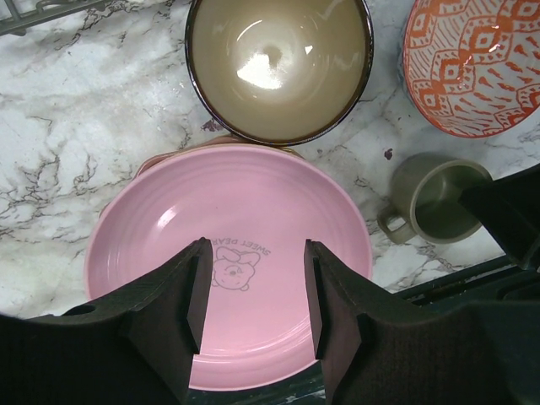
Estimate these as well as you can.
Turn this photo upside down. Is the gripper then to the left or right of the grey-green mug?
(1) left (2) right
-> 2
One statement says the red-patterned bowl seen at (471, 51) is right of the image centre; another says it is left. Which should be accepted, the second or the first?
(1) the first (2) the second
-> 1
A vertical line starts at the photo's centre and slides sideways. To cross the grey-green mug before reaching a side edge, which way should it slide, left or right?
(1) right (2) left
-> 1
